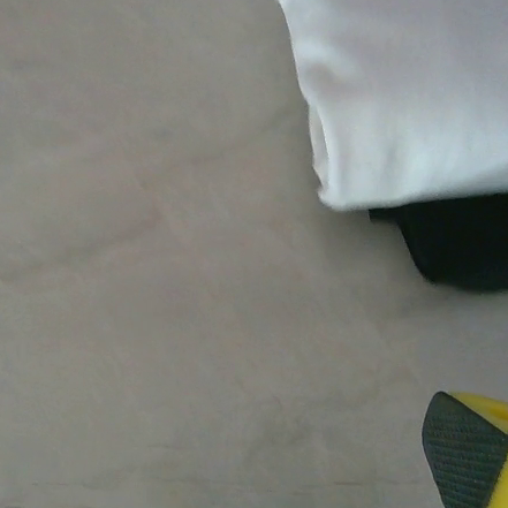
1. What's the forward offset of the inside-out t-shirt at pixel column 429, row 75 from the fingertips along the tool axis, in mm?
101 mm.
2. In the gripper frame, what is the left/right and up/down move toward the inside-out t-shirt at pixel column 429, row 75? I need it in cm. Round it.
Right by 8 cm and up by 6 cm.
